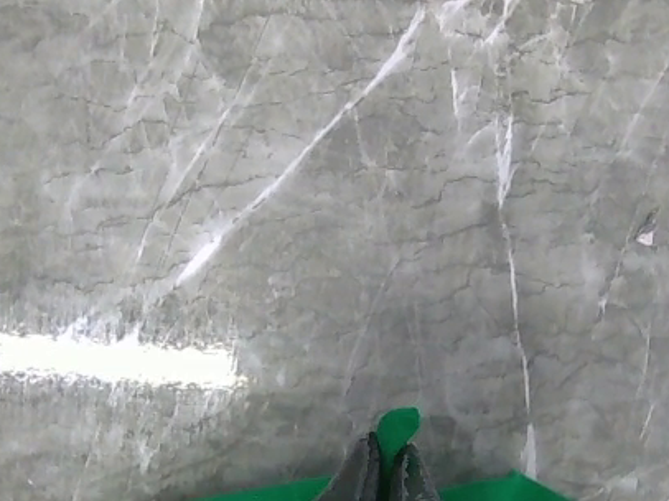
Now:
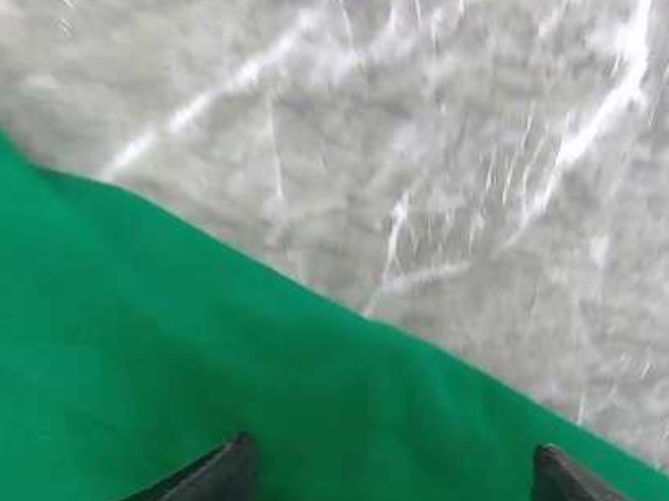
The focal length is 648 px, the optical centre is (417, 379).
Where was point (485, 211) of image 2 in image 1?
out of view
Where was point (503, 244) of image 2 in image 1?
out of view
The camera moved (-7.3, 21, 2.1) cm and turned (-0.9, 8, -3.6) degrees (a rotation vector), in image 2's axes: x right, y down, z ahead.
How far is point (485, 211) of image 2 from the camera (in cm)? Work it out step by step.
Match in image 1: out of view, so can't triangulate
Depth: about 20.2 cm
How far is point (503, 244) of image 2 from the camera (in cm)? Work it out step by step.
Match in image 1: out of view, so can't triangulate
Depth: about 20.4 cm
